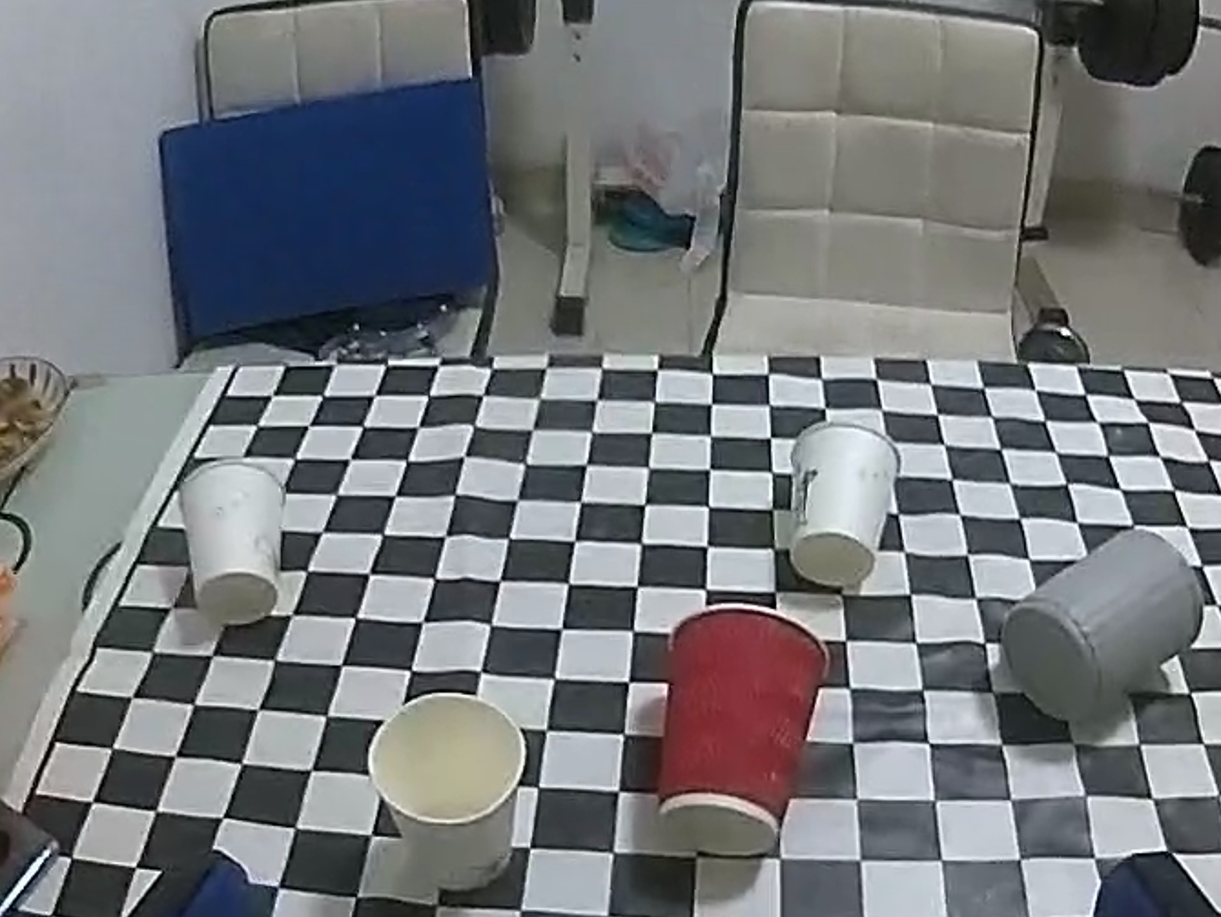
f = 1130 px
Query: Counting the grey cup at 1119,609 and the white cup at 452,759, how many lie further left in the image than the white cup at 452,759: none or one?
Result: none
Query: Suppose the white cup at 452,759 is pushed on its left side, camera view. Does it slide toward the grey cup at 1119,609?
Result: yes
